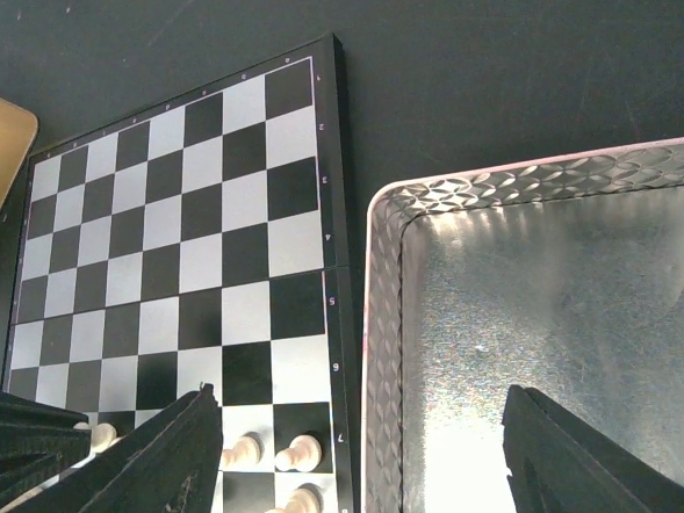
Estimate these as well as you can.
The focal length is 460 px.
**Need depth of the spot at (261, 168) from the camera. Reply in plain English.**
The depth of the spot at (261, 168) is 26.0 centimeters.

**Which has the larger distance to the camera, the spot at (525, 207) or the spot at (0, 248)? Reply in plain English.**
Seen from the camera, of the spot at (525, 207) and the spot at (0, 248) the further one is the spot at (0, 248).

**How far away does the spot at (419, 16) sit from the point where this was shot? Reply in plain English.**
The z-distance from the camera to the spot at (419, 16) is 25.4 centimeters.

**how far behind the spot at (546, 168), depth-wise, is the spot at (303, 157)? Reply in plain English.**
The extra depth of the spot at (303, 157) over the spot at (546, 168) is 8.3 centimeters.

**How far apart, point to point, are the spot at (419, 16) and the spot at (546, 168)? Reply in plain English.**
Taking depth into account, the spot at (419, 16) and the spot at (546, 168) are 13.9 centimeters apart.

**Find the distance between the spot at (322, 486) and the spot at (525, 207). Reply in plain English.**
Measured point to point, the spot at (322, 486) and the spot at (525, 207) are 15.7 centimeters apart.

